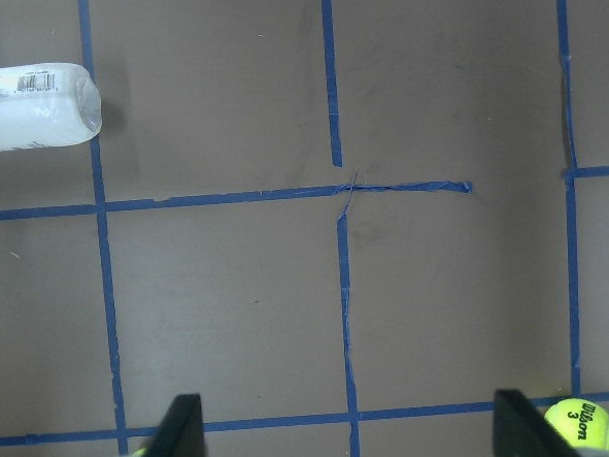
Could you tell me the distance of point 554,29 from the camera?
478 mm

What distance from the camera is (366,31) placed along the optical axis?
47.8 centimetres

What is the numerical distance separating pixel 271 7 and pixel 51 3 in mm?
220

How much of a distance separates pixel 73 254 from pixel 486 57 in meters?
0.465

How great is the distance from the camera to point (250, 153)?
0.486m

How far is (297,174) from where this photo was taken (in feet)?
1.597

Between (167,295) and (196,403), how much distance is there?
0.370 m

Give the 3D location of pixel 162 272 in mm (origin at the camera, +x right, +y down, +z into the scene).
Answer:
(-146, 46, 493)

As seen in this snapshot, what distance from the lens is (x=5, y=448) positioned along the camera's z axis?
504 millimetres

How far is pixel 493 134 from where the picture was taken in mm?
484

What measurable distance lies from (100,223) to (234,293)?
0.154 metres

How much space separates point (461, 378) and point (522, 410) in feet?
1.313

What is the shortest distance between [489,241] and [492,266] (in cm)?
2.6

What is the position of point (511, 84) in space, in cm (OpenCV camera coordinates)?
(20.9, -14.6, 48.1)

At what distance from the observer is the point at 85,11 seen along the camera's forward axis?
478 millimetres

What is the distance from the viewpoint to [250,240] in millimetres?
491

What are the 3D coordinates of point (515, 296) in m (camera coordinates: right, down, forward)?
(0.219, 0.071, 0.494)

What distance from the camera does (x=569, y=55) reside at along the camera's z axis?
1.574 feet
